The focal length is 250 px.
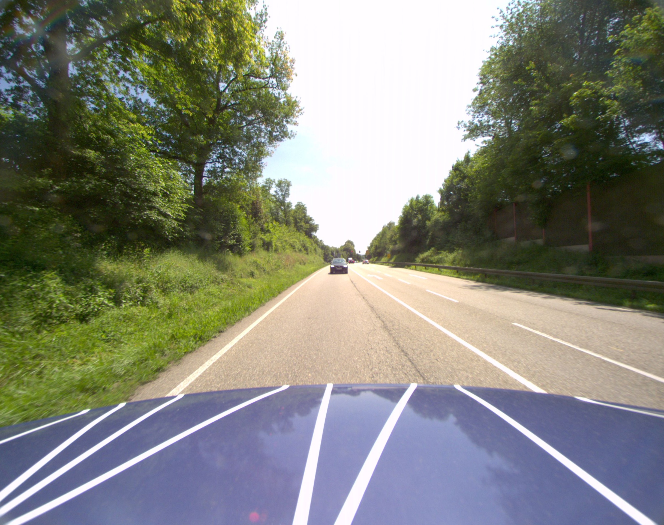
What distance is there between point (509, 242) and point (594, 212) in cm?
799

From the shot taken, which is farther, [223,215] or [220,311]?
[223,215]

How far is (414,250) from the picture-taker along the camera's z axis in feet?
139

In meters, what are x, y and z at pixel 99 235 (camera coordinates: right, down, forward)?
(-7.62, -0.88, 8.05)

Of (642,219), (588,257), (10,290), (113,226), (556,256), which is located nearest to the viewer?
(10,290)

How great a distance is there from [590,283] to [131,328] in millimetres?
14148

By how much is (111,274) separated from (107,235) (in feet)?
6.63

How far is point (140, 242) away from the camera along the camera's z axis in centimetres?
915

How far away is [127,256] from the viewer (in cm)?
797

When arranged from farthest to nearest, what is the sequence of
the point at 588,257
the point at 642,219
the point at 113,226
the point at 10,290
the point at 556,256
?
1. the point at 556,256
2. the point at 588,257
3. the point at 642,219
4. the point at 113,226
5. the point at 10,290

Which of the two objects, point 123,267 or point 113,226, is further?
point 113,226

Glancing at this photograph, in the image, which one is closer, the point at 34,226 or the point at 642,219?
the point at 34,226

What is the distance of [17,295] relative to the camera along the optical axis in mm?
4228

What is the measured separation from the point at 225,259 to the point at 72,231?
838cm

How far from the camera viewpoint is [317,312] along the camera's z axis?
7549mm

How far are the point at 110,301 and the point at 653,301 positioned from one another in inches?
590

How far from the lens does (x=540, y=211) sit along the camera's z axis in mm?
15735

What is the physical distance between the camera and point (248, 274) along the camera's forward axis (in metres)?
14.7

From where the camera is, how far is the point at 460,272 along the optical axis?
65.4ft

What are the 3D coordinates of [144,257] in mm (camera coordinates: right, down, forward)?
(-6106, -172, 8026)

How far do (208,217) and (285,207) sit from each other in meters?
33.7

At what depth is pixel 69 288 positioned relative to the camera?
5443 mm

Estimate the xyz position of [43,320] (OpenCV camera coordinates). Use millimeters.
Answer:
(-4888, 972, 4173)
